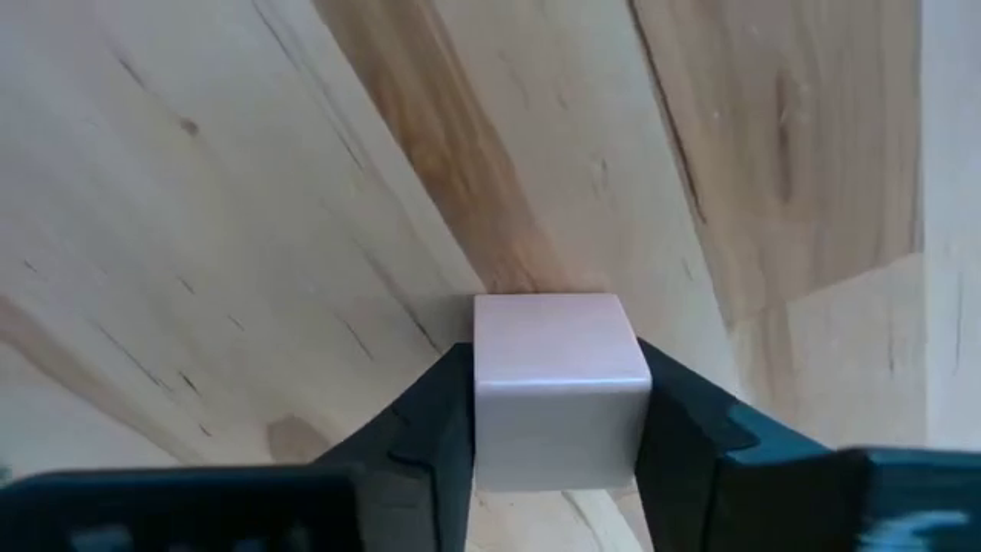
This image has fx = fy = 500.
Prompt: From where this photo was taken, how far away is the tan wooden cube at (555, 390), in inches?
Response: roughly 3.3 in

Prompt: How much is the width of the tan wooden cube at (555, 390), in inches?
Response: roughly 1.2 in

